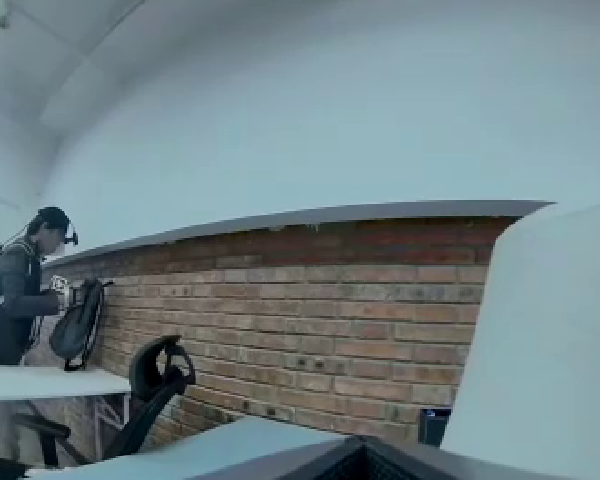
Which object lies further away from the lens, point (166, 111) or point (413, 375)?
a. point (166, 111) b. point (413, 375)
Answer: a. point (166, 111)
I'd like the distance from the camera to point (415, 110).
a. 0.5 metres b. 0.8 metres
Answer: b. 0.8 metres
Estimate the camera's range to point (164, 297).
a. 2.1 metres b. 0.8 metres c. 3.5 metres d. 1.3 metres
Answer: d. 1.3 metres
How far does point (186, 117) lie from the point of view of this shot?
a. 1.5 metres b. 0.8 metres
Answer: a. 1.5 metres
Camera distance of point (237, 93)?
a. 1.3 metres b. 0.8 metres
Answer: a. 1.3 metres
